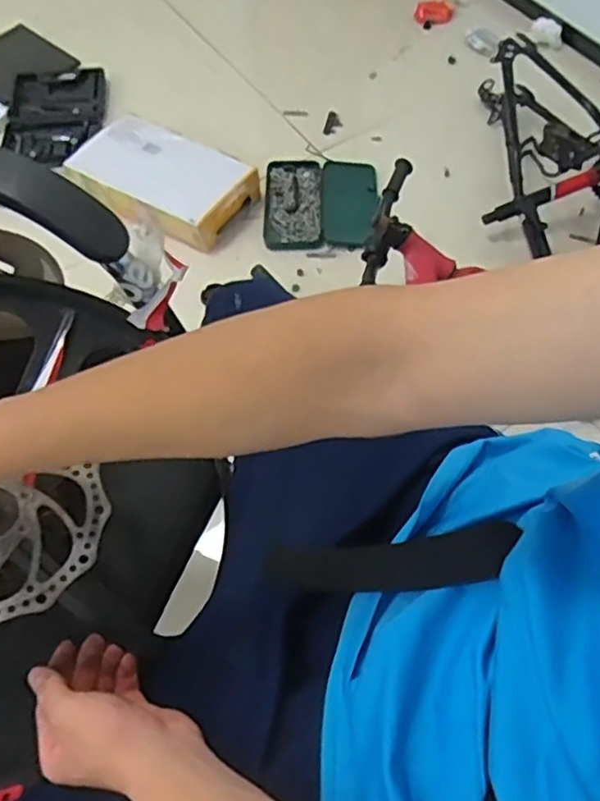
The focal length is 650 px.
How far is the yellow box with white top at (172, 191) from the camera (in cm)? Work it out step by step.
Endpoints: (80, 147), (237, 212)
True size ≈ 36.1 cm
Size in pixels = √((237 - 80)² + (212 - 147)²) = 170 px
Distance = focal length · true size / size in pixels = 650 · 36.1 / 170 = 138.0 cm
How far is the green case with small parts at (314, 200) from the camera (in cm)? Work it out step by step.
Endpoints: (264, 206), (378, 206)
True size ≈ 25.0 cm
Size in pixels = 378 - 264 = 114 px
Distance = focal length · true size / size in pixels = 650 · 25.0 / 114 = 142.5 cm
